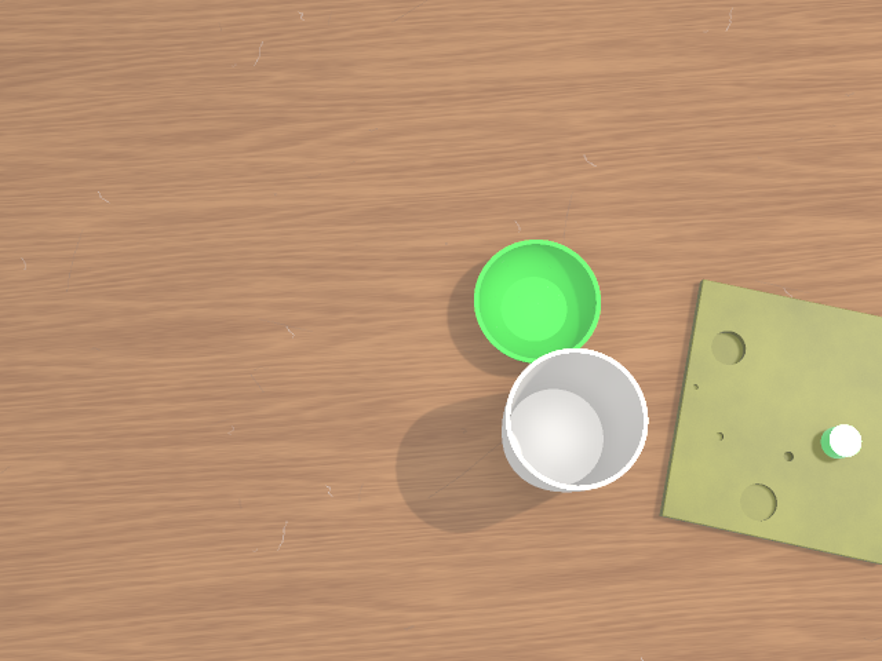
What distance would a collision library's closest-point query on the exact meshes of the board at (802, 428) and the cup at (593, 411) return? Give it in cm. approx. 4 cm
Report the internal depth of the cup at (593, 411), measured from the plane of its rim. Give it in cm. approx. 12 cm
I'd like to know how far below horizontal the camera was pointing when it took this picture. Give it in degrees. approx. 79 deg
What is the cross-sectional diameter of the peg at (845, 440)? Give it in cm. approx. 2 cm
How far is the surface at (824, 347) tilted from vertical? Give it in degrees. approx. 90 deg
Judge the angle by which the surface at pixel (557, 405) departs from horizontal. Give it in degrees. approx. 0 deg
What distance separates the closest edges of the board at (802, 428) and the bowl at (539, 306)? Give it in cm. approx. 7 cm
